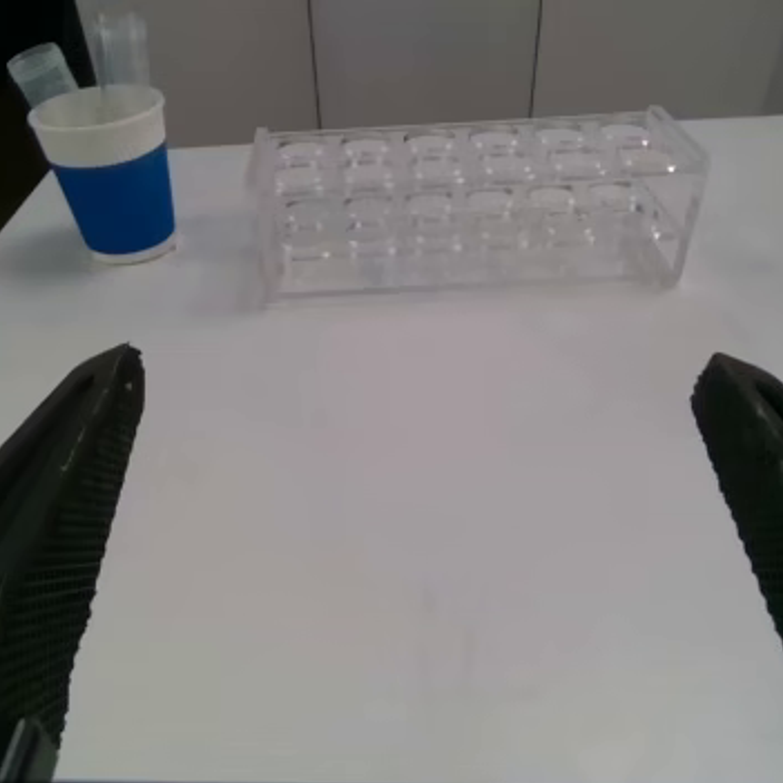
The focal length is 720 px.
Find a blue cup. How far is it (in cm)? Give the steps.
Pixel: (92, 159)
Edge pixels: (94, 87), (110, 262)
Apparent span = √((110 − 94)² + (262 − 87)²) = 176 px
Actual span ≈ 10.6 cm
Depth = focal length × actual span / apparent span = 720 × 10.6 / 176 = 43.4 cm
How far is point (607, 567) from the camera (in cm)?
26.8
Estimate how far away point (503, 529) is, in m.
0.284
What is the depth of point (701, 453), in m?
0.306
